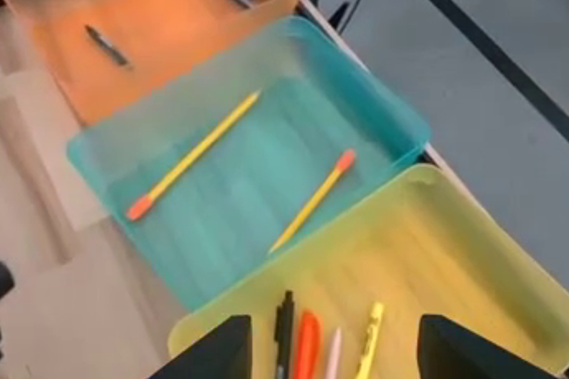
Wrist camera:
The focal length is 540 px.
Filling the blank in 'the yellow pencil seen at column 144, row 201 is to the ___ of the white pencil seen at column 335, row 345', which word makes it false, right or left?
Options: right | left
right
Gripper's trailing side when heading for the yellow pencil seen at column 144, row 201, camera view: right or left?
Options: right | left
right
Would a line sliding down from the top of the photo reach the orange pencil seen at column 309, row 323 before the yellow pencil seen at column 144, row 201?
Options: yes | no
no
